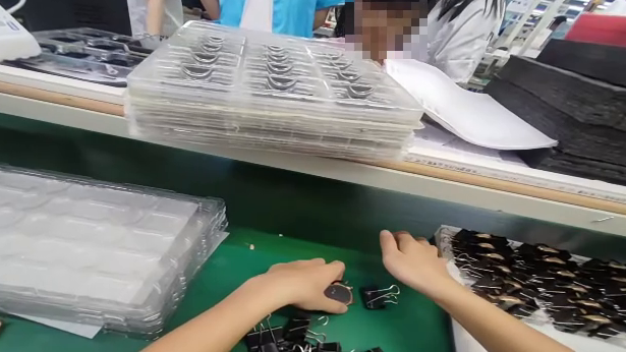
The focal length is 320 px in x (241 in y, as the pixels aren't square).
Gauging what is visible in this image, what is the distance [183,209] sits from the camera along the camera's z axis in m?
0.462

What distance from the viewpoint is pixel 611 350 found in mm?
393

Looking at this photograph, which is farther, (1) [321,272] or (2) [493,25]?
(2) [493,25]

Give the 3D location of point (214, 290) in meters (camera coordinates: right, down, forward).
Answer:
(-0.126, 0.193, 0.375)

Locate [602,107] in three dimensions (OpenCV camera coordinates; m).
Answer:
(0.269, -0.080, 0.339)

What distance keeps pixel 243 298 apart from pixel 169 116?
0.224m

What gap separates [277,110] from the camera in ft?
0.852

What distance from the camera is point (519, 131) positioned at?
1.397 ft

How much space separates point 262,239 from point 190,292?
6.67 inches

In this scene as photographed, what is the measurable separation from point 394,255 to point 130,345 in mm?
334

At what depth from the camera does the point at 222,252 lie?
1.500 ft

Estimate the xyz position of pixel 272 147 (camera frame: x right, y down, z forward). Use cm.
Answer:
(-3.5, -3.1, 28.4)

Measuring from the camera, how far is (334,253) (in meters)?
0.505

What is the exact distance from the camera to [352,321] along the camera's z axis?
1.256 feet

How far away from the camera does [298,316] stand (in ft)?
1.177

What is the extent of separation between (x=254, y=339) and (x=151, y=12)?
155.6 centimetres

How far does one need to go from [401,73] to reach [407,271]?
34.2 cm

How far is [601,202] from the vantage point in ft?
1.143

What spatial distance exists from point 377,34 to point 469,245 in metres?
0.826

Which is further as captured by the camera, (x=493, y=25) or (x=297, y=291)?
(x=493, y=25)
